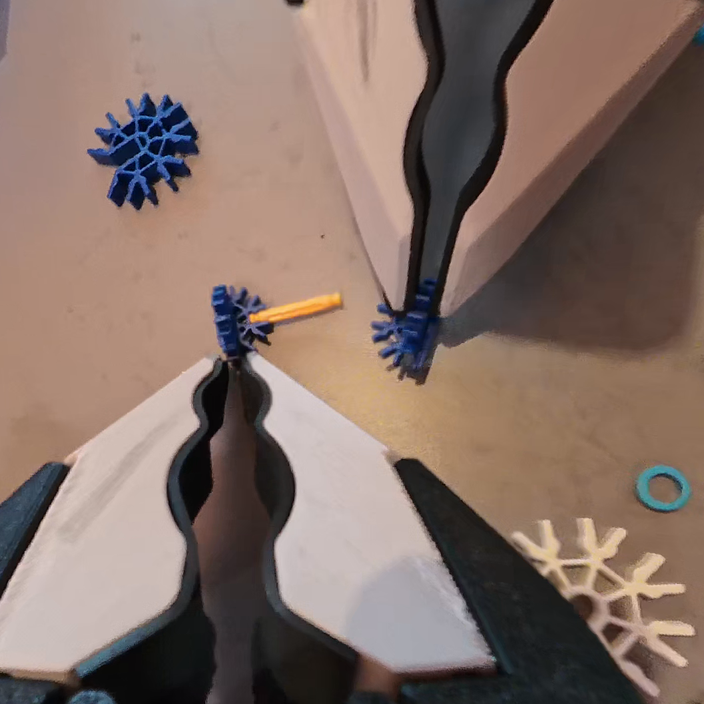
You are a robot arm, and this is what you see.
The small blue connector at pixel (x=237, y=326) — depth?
The depth of the small blue connector at pixel (x=237, y=326) is 153 millimetres.
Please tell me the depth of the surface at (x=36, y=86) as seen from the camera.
The range from the camera to the surface at (x=36, y=86) is 195 millimetres.
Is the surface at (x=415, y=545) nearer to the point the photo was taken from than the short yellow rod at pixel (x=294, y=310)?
yes
